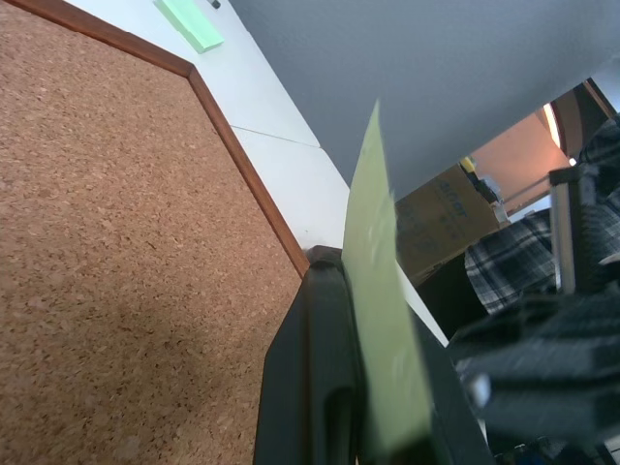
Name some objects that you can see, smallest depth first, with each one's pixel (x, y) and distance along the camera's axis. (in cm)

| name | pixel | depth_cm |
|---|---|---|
| cork board | [145, 289] | 13.4 |
| green sticky note | [184, 15] | 34.2 |

